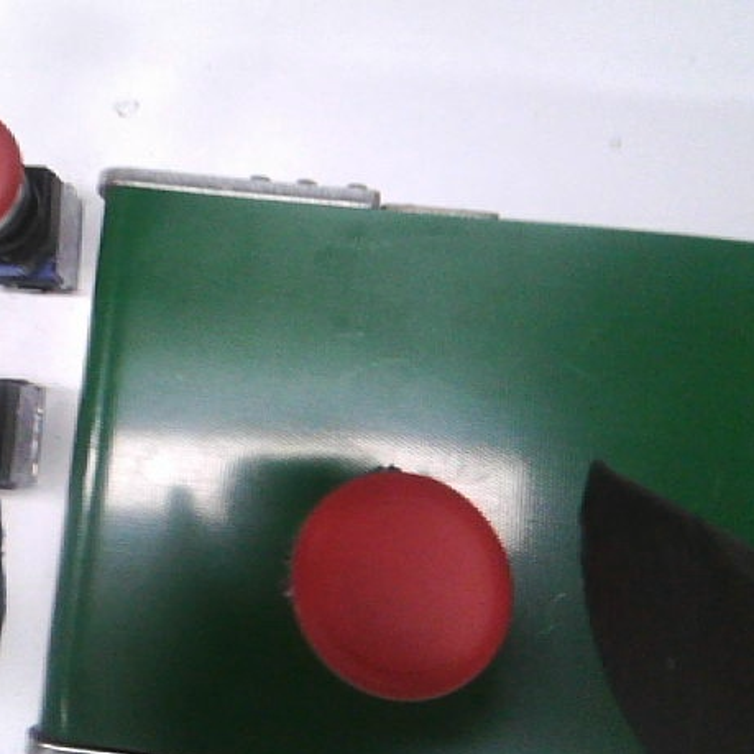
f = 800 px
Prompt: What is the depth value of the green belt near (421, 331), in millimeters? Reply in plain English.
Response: The range from the camera to the green belt near (421, 331) is 220 mm.

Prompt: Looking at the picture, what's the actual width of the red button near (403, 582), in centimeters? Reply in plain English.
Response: A gripper closing on the red button near (403, 582) needs an opening of about 3.6 cm.

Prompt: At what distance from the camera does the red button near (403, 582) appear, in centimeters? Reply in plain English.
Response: The distance from the camera to the red button near (403, 582) is 13.0 cm.

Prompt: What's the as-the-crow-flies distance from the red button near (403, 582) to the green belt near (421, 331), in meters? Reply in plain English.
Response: The Euclidean distance from the red button near (403, 582) to the green belt near (421, 331) measures 0.102 m.

